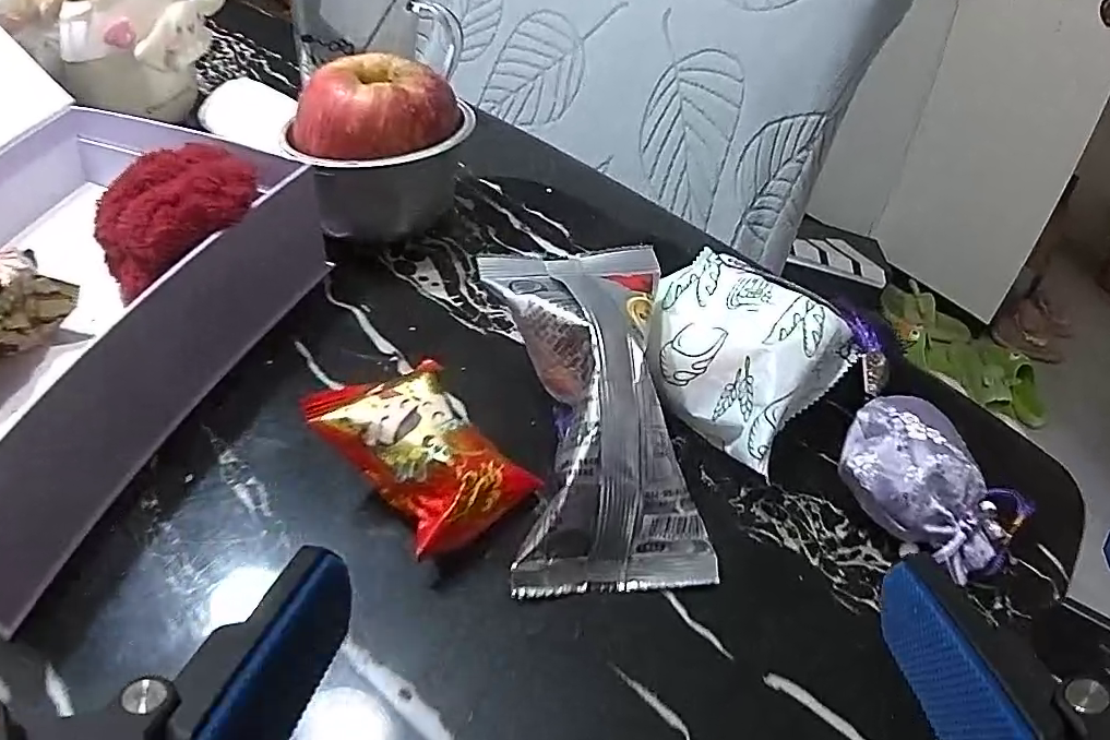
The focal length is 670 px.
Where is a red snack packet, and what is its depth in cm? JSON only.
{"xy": [419, 454], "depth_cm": 19.8}
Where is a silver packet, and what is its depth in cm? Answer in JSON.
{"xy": [613, 432], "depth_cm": 19.7}
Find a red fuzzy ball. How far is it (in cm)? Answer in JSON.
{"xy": [177, 209], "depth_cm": 20.9}
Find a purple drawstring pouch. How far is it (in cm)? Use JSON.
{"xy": [914, 470], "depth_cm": 21.2}
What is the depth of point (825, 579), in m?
0.221
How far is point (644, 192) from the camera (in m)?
0.502
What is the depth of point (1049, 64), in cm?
111.3
